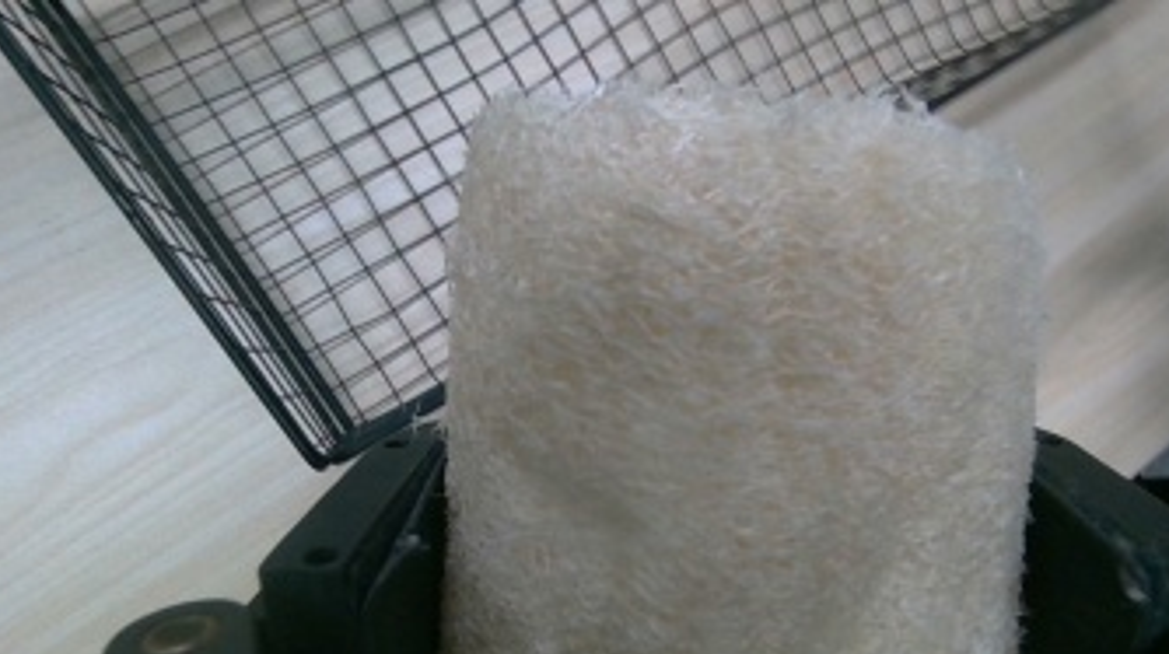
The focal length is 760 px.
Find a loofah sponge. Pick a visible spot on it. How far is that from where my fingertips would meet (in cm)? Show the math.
Where the fingertips would meet: pixel (705, 470), depth ≈ 11.4 cm
Loofah sponge: pixel (747, 267), depth ≈ 6.4 cm
Ahead = object depth − fingertip depth = 6.4 − 11.4 = -5.0 cm
Right of the fingertips ≈ -0.1 cm
Down from the fingertips ≈ -2.0 cm
Straight-line distance = √(ahead² + right² + down²) = √((-5.0)² + (-0.1)² + (-2.0)²) = 5.4 cm
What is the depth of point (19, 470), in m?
0.217
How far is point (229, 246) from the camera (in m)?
0.227
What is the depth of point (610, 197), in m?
0.063
